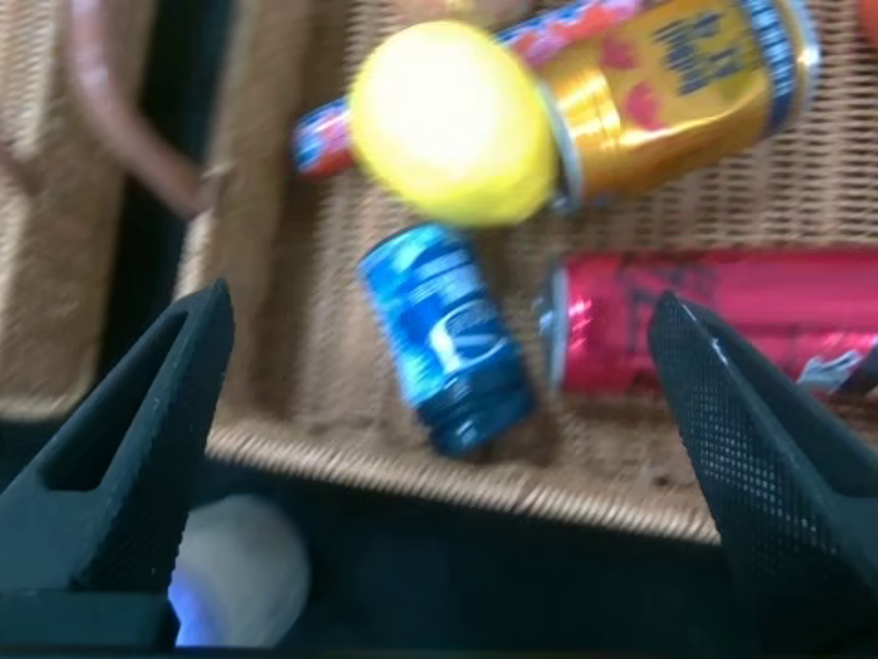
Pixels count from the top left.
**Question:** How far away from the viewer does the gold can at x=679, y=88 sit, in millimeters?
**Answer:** About 208 mm.

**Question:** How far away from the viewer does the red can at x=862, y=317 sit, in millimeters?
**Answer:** About 201 mm.

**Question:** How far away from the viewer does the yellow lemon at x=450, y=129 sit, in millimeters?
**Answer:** About 205 mm.

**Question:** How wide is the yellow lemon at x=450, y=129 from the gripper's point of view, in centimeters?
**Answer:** roughly 8.3 cm

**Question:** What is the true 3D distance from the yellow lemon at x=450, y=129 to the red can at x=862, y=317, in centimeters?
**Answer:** Estimated: 15.5 cm.

